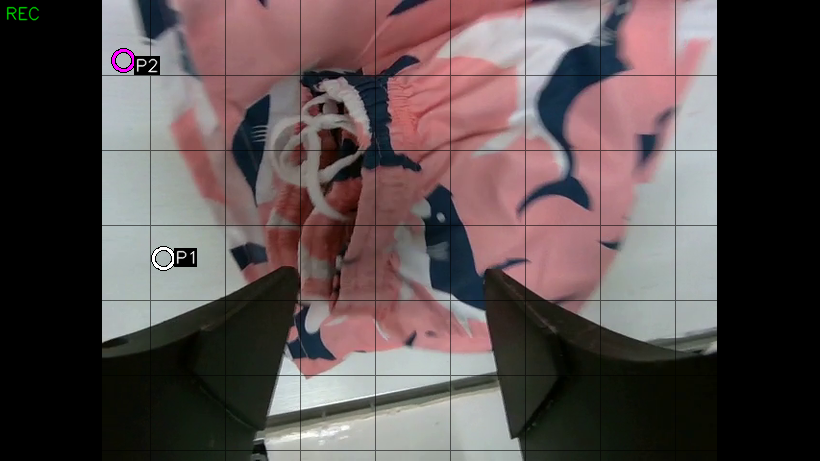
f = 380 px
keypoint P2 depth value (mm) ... 170
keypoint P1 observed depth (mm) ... 235
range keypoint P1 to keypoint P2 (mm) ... 117
